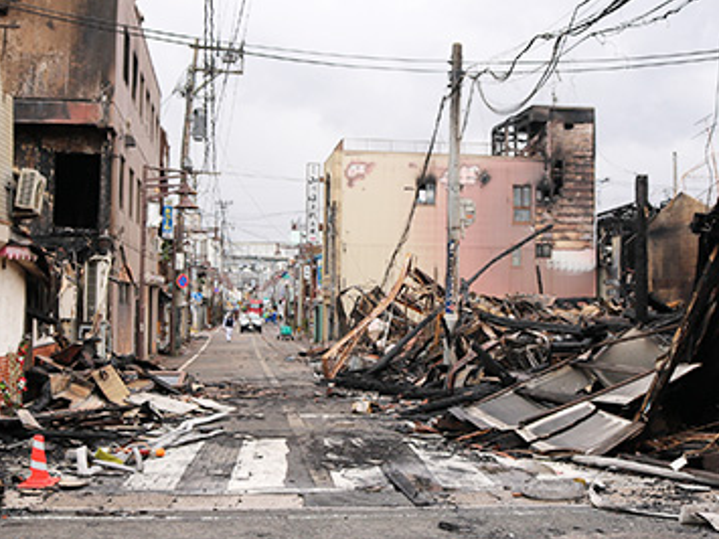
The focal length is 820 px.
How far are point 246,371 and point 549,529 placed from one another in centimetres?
2070

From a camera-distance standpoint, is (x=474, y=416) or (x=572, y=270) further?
(x=572, y=270)

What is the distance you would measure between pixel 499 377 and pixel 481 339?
297 centimetres

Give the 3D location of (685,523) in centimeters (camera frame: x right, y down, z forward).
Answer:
(306, 238, 773)

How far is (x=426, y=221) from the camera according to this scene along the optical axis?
45.2 metres

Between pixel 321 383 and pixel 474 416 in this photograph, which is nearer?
pixel 474 416

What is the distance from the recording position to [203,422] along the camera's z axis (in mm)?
14682

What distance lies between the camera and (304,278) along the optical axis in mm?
65676

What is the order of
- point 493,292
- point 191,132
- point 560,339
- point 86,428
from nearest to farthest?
point 86,428, point 560,339, point 191,132, point 493,292

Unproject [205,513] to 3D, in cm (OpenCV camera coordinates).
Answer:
(-156, 247, 832)

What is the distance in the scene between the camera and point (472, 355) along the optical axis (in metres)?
18.4

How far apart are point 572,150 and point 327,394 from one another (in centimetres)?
2951

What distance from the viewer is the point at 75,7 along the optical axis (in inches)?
962

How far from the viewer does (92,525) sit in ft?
25.3

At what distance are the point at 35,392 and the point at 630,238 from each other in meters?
26.7

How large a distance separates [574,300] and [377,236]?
51.9ft

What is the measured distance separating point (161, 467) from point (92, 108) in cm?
1550

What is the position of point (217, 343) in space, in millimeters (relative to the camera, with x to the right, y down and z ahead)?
(-8829, 4601, 50976)

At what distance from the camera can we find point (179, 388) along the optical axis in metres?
18.2

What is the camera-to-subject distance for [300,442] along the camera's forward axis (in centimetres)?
1296

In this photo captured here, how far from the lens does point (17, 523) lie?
25.0ft

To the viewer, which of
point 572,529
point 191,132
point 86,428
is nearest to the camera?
point 572,529

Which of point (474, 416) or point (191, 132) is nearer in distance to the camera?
point (474, 416)
